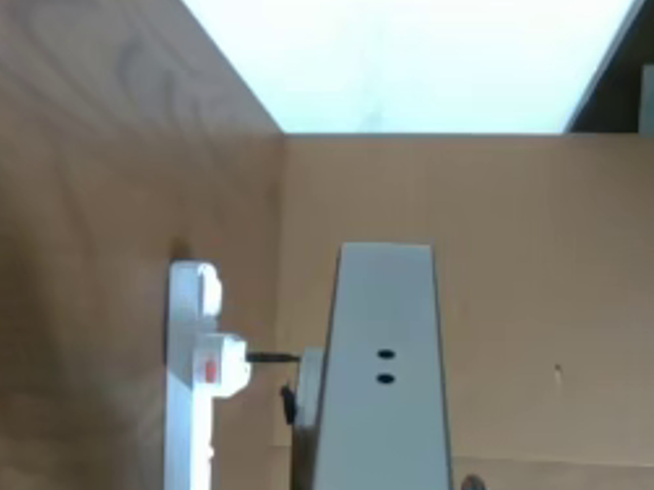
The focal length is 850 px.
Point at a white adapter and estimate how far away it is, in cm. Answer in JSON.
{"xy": [209, 371], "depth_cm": 66.1}
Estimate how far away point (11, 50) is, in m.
0.42
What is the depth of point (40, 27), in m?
0.45
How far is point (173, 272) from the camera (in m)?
0.68
